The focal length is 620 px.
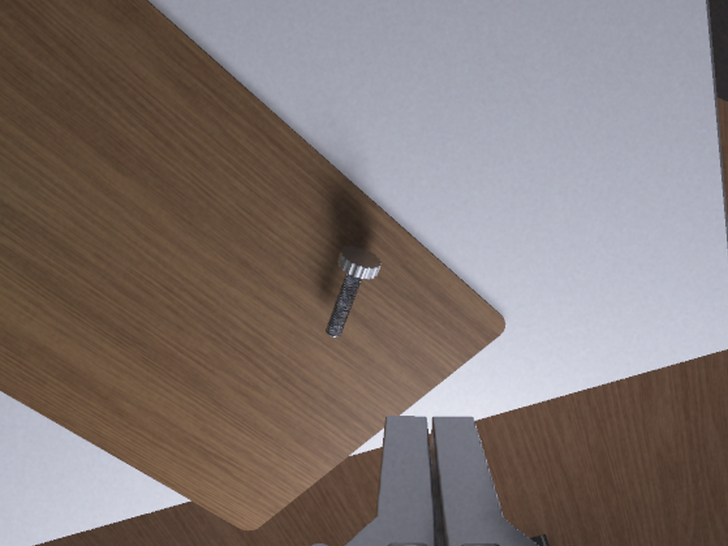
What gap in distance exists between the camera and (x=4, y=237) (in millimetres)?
278

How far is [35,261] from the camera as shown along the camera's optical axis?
28.4 cm

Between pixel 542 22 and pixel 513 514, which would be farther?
pixel 513 514

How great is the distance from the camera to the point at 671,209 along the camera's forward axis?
27.8 cm

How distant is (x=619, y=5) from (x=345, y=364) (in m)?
0.201

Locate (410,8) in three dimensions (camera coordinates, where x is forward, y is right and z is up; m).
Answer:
(0.236, 0.018, 0.102)

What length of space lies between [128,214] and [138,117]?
0.044 m

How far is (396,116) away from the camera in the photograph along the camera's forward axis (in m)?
0.256

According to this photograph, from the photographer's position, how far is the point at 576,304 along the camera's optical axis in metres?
0.302

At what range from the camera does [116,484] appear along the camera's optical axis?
0.356m

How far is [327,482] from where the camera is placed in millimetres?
1413

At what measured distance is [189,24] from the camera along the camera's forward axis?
0.237 metres

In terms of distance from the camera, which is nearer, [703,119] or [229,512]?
[703,119]

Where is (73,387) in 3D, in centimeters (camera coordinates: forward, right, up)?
(32.0, -14.9, -5.9)

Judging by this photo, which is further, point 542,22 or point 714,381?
point 714,381

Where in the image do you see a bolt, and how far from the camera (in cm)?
(356, 270), 26.8 cm

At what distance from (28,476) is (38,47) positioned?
0.785 feet
